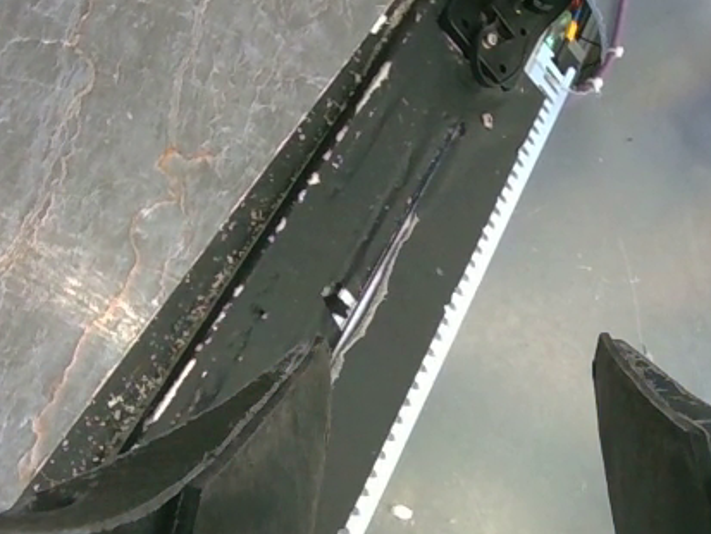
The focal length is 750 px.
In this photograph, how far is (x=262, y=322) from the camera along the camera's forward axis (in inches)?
14.81

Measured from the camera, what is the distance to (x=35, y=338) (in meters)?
0.320

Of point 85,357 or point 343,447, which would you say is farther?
point 343,447

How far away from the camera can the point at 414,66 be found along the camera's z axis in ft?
1.493

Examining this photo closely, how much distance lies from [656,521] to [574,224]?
45.1cm

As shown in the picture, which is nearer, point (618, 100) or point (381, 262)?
point (381, 262)

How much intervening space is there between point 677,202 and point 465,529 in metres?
0.350

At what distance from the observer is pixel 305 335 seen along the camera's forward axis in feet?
1.278

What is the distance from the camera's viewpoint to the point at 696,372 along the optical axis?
594 millimetres

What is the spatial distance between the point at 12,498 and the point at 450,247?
0.256 metres

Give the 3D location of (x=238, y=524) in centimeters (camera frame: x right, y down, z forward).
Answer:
(-1.3, 2.9, 8.8)

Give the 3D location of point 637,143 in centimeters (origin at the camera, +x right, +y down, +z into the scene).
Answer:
(23.2, -10.2, 58.7)

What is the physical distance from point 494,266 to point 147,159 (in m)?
0.221

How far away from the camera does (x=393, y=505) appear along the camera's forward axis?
403 mm

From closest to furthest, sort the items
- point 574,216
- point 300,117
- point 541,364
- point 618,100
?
point 300,117 < point 541,364 < point 574,216 < point 618,100

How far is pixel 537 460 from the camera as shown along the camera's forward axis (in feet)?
1.541

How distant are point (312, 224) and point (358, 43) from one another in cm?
11.4

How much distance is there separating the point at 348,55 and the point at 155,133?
12.7 centimetres

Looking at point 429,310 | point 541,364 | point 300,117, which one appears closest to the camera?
point 300,117

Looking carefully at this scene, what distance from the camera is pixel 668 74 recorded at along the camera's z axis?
2.073 ft

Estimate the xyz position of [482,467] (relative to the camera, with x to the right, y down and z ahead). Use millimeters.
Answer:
(77, 121, 443)

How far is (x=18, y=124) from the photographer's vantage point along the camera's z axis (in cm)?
32.7

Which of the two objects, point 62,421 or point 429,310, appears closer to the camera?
point 62,421
